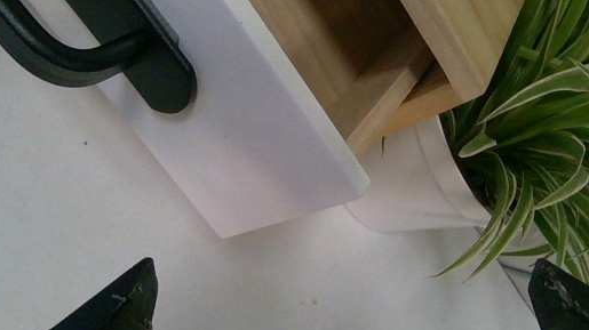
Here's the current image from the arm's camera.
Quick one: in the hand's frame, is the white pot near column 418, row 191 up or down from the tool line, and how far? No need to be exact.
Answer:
Down: 13 cm.
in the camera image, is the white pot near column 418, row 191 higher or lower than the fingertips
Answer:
Higher.
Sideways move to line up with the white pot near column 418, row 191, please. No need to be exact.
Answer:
Right: 9 cm.
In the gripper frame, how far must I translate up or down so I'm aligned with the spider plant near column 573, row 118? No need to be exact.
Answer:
Down: 4 cm.
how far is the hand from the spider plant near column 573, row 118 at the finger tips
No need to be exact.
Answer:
24 cm.
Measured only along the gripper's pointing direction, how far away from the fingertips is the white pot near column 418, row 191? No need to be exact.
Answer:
23 cm.
